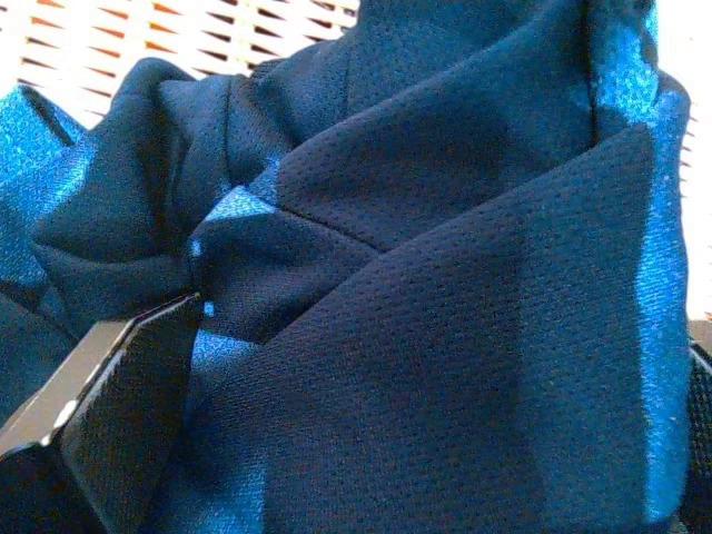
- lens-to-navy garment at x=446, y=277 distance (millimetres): 58
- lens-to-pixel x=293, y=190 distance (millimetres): 74
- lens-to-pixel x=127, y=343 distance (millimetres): 71
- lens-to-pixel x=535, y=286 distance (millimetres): 57
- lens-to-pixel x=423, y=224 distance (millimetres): 72
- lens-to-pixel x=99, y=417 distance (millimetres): 64
